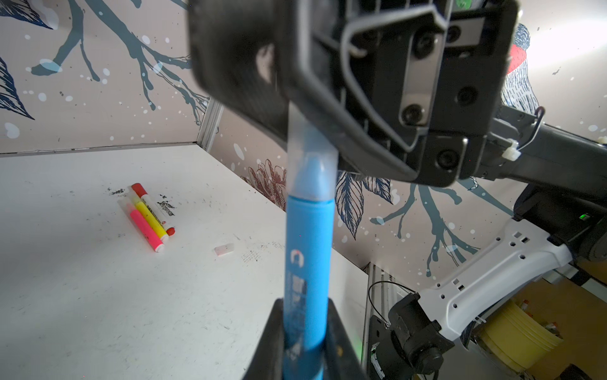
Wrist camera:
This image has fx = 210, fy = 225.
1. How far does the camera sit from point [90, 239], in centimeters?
It's roughly 33.4 centimeters from the lens.
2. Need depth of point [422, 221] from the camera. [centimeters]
61.3 centimeters.
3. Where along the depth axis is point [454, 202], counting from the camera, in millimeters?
Point [454, 202] sits about 574 millimeters away.
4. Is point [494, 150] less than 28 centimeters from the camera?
yep
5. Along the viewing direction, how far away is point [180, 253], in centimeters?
I'd say 39.1 centimeters.
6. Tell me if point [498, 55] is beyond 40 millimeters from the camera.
yep
